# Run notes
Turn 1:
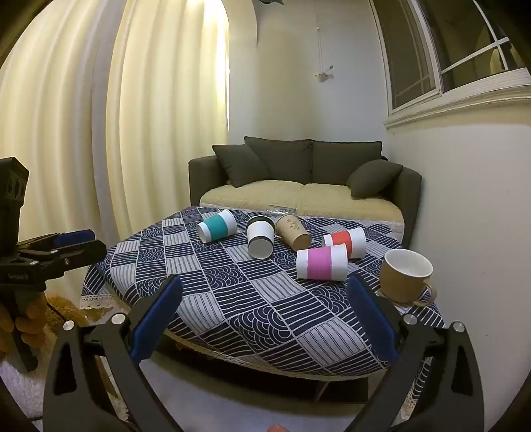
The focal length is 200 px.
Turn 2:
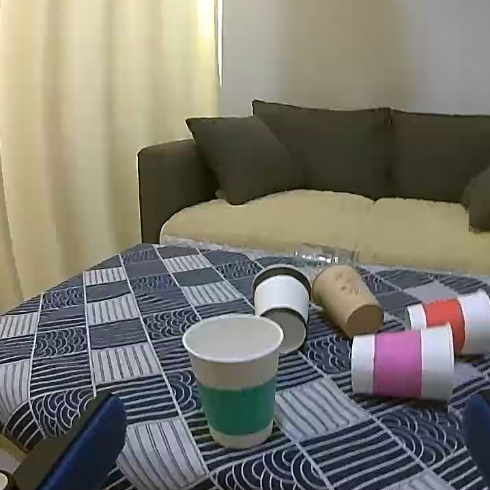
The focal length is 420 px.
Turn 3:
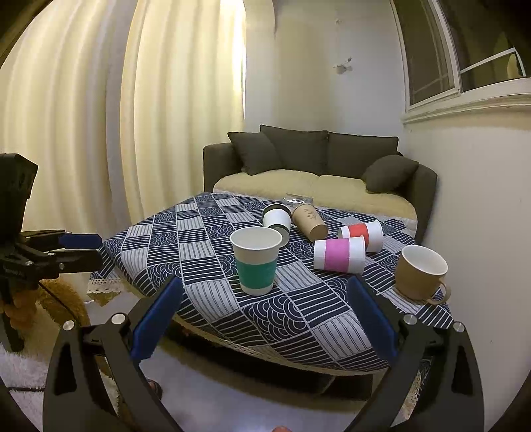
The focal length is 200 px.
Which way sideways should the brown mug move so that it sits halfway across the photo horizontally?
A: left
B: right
A: left
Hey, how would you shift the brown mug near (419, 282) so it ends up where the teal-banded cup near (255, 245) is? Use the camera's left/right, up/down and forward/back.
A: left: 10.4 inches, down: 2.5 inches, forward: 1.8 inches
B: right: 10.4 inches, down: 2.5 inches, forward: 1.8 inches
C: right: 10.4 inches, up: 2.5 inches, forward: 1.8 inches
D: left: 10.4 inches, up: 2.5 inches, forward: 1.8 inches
D: left: 10.4 inches, up: 2.5 inches, forward: 1.8 inches
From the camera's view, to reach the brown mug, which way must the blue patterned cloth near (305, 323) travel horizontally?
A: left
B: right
B: right
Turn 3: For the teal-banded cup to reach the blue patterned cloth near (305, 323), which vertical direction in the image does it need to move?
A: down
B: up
A: down
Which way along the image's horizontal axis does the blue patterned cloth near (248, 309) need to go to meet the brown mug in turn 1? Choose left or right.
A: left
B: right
B: right
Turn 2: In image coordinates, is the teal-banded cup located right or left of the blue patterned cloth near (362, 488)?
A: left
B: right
A: left
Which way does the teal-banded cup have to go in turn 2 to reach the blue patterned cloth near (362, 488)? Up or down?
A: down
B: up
A: down
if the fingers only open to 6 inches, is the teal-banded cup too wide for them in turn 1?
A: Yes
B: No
B: No
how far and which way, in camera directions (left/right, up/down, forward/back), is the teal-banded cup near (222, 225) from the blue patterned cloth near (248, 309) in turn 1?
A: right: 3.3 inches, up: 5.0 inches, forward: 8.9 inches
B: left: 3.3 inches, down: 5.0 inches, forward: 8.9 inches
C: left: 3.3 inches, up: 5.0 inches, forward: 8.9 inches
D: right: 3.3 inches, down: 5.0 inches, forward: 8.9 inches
C: left: 3.3 inches, up: 5.0 inches, forward: 8.9 inches
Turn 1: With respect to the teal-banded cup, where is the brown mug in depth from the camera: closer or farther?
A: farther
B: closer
B: closer
